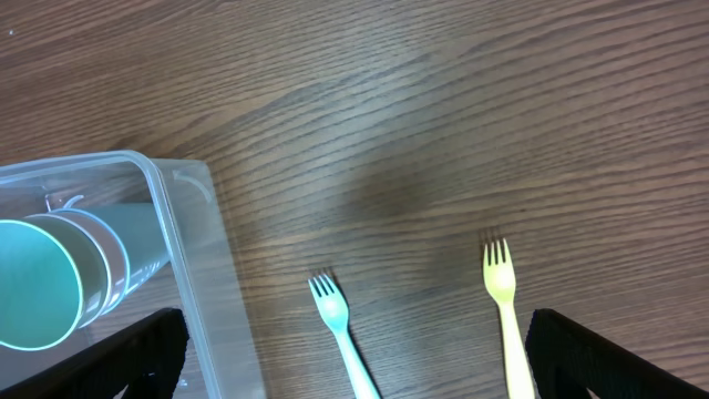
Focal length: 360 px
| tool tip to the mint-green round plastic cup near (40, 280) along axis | 9.9 cm |
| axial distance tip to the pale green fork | 17.8 cm |
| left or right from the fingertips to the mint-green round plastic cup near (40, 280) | left |
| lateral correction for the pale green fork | right 12.3 cm |
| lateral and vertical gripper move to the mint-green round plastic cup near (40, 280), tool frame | left 18.5 cm; down 6.1 cm |
